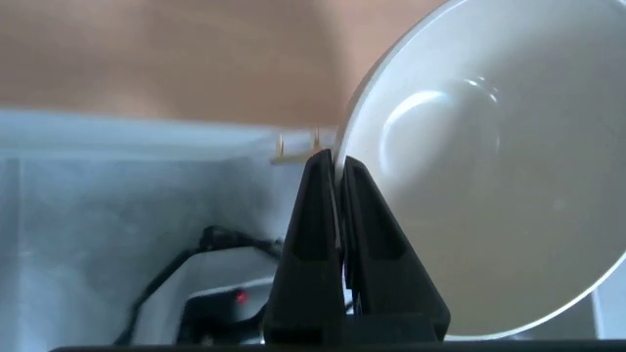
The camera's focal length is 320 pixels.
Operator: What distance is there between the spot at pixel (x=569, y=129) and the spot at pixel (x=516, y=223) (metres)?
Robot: 0.055 metres
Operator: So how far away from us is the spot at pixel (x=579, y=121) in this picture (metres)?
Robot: 0.158 metres
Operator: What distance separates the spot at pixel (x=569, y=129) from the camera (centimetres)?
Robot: 16.2 centimetres
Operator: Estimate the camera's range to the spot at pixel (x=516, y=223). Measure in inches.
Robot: 6.9 inches
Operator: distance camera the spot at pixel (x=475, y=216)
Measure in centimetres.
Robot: 18.0 centimetres
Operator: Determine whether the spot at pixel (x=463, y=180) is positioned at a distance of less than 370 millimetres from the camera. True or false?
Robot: true
